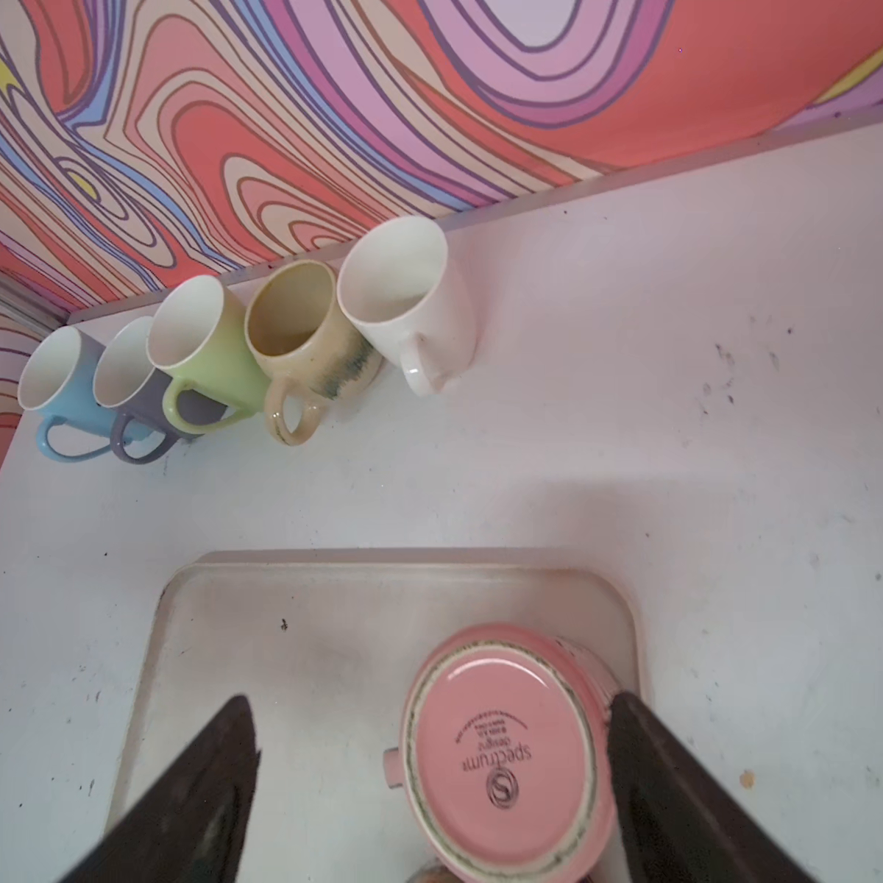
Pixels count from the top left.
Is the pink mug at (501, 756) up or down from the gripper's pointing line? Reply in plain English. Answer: Shift down.
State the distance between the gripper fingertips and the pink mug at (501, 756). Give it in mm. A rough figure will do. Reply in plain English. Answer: I estimate 116 mm.
